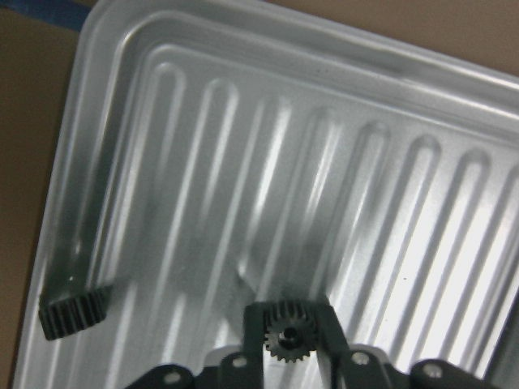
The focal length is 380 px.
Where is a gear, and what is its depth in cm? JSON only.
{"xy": [290, 328], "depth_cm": 14.2}
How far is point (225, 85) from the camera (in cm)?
14.3
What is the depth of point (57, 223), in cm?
14.3
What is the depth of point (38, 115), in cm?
14.5
